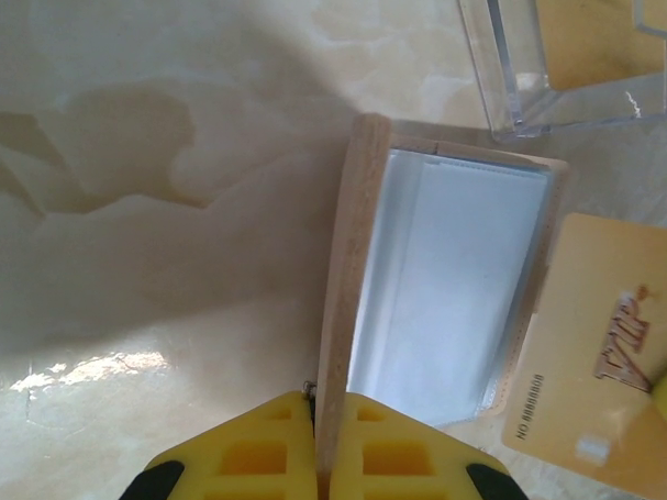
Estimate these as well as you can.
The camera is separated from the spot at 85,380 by 10.3cm.
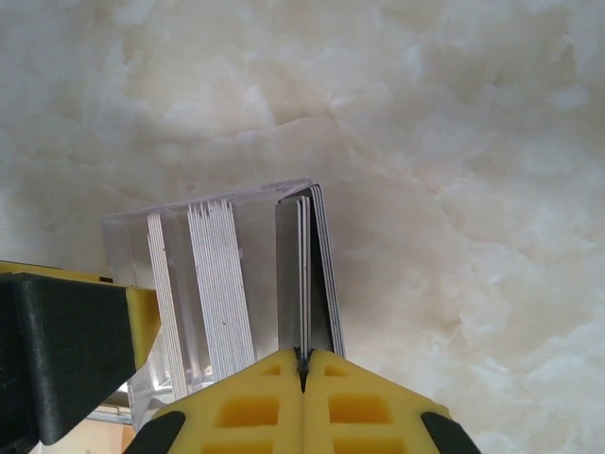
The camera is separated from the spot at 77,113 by 21.5cm.
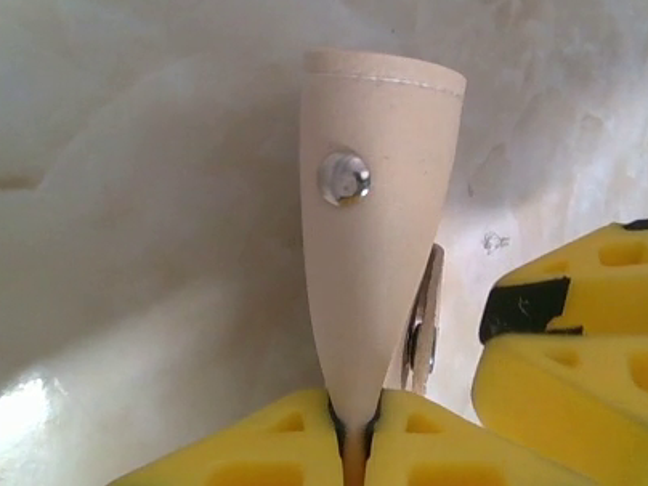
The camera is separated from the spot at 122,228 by 10.8cm.
